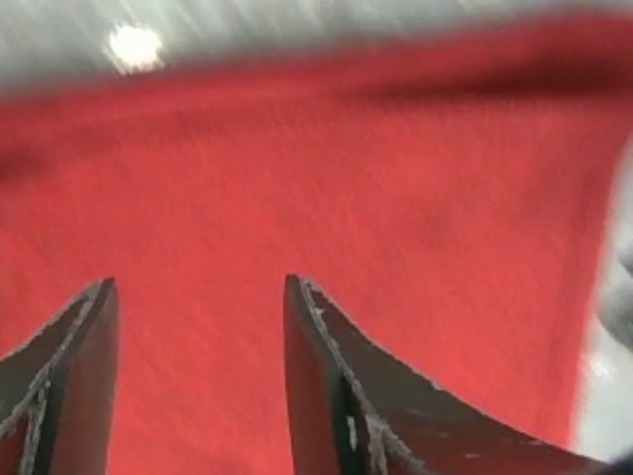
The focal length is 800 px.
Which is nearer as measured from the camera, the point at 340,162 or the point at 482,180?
the point at 340,162

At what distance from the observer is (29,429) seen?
0.080m

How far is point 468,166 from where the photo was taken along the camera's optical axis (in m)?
0.269

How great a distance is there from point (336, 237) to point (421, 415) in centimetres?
17.0

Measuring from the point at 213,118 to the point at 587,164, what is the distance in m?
0.143

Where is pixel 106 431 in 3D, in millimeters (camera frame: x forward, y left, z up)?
(129, 35, -32)

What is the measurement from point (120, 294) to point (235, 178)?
0.156ft

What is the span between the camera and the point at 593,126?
28.4cm

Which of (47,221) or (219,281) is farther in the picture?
(219,281)

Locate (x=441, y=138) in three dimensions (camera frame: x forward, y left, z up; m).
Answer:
(0.258, -0.039, 0.032)

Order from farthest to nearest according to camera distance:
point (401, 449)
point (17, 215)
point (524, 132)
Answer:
point (524, 132)
point (17, 215)
point (401, 449)

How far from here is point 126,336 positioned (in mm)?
234

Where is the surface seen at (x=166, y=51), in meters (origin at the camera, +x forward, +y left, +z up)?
(0.209, 0.040, 0.050)

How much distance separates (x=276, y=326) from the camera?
260mm

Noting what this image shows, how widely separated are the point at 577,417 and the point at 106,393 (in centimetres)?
27.3

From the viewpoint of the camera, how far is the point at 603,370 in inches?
13.80

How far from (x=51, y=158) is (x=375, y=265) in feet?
0.385

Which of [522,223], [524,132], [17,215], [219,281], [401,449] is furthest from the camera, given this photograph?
[522,223]

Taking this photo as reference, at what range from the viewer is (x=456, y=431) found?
85 mm

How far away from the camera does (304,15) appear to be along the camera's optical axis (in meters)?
0.222

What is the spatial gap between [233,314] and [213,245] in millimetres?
26

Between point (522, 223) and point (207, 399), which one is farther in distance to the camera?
point (522, 223)

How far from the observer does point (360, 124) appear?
0.241 m
